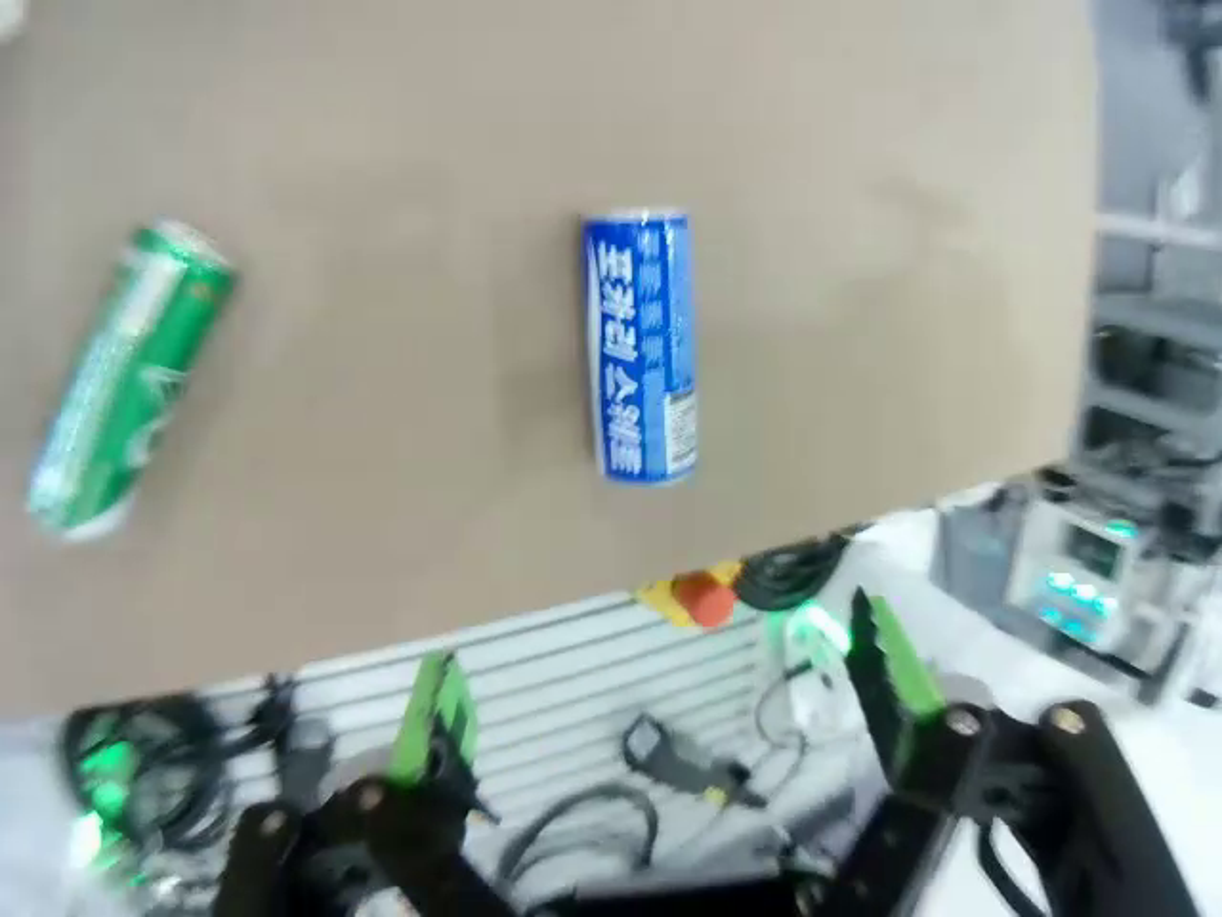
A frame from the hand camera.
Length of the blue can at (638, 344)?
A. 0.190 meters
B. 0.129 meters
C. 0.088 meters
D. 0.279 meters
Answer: B
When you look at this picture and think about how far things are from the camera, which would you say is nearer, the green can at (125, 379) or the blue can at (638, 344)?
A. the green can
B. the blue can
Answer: A
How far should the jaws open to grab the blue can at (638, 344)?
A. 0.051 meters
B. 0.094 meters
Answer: A
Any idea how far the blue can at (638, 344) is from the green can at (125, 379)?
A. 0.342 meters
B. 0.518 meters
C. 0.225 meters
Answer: C
